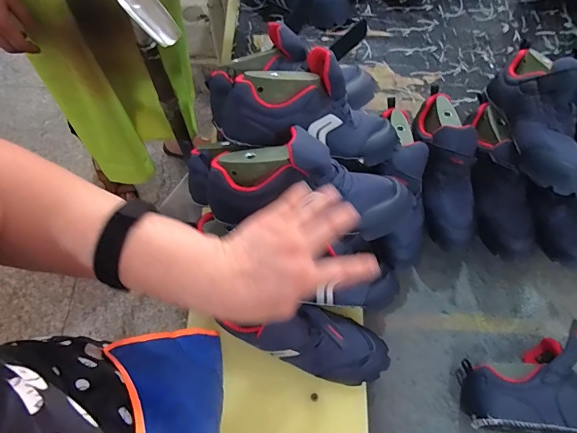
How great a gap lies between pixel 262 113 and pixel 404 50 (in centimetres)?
47.6

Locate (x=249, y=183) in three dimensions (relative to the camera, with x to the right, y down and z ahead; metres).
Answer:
(-0.047, -0.040, 0.473)

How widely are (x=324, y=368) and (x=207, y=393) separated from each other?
0.18 meters

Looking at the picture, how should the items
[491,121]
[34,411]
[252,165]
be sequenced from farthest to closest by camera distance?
[491,121] → [252,165] → [34,411]

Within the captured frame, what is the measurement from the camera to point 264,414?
0.54 m

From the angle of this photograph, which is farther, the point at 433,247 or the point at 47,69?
the point at 47,69

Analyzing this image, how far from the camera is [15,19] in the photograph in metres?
0.72

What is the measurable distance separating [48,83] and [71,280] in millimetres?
751

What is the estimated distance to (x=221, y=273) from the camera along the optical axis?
317 mm

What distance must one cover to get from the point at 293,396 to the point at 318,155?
13.56 inches

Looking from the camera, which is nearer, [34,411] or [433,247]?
[34,411]

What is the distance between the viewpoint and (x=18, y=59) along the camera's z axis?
1.72 metres

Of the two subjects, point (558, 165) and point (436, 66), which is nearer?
point (558, 165)

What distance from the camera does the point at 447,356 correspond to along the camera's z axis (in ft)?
2.03

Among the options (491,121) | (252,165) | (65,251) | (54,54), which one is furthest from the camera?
(54,54)

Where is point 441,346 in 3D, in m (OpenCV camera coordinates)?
(0.247, 0.210, 0.622)

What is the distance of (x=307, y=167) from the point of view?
448 millimetres

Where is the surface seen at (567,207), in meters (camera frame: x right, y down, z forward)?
(0.422, -0.013, 0.582)

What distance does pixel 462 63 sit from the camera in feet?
2.60

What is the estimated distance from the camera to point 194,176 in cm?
55.8

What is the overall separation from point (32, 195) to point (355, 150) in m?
0.39

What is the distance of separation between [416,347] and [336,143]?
354 mm

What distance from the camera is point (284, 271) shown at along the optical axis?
0.34 meters
